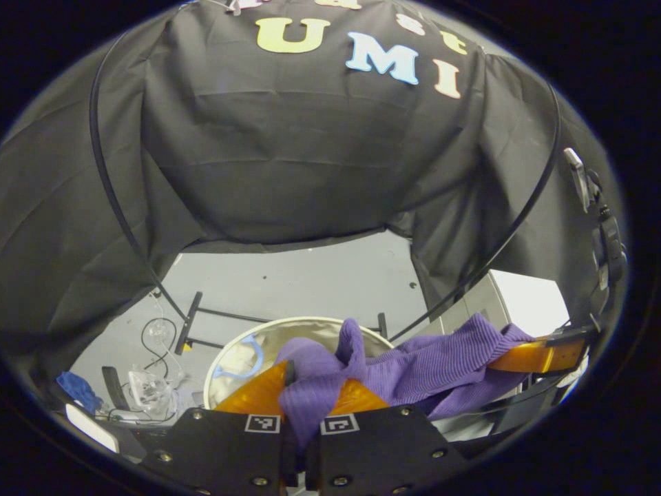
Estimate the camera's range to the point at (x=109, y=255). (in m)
0.594 meters
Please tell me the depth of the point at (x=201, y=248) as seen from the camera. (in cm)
110.9 centimeters
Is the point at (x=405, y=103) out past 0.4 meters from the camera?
Yep
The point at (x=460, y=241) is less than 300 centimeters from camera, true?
Yep
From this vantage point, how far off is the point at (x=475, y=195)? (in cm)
97.5 centimeters
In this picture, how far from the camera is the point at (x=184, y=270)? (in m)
1.015 meters
